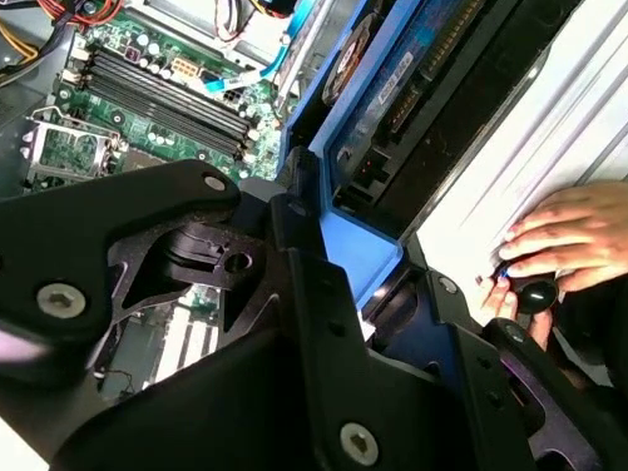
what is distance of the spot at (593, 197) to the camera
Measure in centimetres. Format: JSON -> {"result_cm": 45.9}
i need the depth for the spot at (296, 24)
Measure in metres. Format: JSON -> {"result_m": 0.320}
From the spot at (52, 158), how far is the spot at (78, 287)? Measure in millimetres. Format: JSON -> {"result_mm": 407}
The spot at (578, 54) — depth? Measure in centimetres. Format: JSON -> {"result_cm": 41.5}
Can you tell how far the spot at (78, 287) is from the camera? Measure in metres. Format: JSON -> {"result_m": 0.070}
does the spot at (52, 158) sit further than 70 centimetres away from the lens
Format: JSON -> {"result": false}
